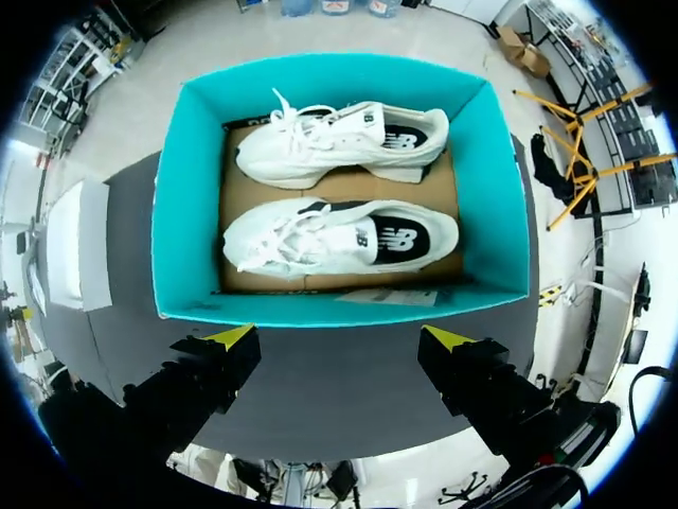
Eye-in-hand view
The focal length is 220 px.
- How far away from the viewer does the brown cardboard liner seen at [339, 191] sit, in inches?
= 13.0
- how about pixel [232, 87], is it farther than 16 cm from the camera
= yes
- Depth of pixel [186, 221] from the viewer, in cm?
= 23.2
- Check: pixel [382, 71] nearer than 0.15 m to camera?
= no
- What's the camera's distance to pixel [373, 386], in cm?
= 33.7
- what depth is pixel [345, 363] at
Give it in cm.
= 33.5
